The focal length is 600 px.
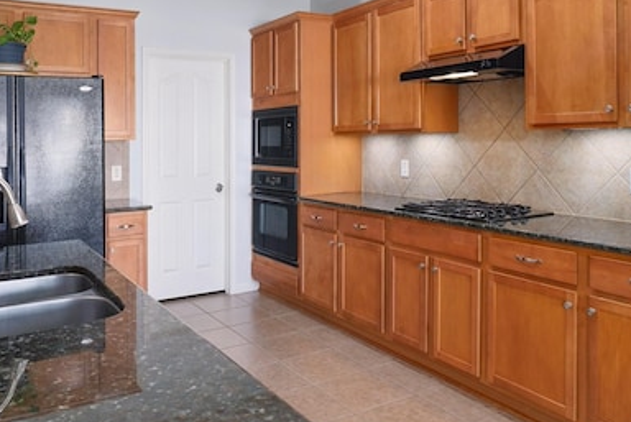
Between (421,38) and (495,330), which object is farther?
(421,38)

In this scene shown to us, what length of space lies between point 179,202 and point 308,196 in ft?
3.87

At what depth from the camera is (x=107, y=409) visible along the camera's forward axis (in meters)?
1.01

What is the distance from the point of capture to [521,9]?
3036 millimetres

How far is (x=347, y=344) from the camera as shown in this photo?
4.00m

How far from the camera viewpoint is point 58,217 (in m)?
3.69

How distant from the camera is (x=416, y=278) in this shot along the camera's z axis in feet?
11.3

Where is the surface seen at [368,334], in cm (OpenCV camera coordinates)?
(34, 79, 394)

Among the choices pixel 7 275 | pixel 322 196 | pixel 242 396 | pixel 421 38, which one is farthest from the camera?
pixel 322 196

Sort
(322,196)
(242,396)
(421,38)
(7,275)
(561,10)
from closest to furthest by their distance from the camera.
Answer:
(242,396) < (7,275) < (561,10) < (421,38) < (322,196)

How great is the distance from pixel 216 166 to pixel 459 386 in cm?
281

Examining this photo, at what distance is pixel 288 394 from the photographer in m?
3.23

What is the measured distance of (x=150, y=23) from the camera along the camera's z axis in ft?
15.3

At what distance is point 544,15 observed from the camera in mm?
2923

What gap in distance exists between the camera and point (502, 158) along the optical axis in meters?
3.60

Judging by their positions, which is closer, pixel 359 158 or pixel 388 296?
pixel 388 296

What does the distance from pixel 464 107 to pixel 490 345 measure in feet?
5.10

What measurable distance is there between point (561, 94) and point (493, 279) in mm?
958

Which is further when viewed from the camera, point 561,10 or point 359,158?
point 359,158

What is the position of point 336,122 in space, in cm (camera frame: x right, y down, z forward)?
(16, -69, 457)

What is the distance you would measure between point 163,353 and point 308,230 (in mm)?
3214

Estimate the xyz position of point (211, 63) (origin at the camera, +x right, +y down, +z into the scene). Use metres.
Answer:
(-0.90, -1.28, 5.04)

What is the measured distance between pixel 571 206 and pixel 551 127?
51 centimetres
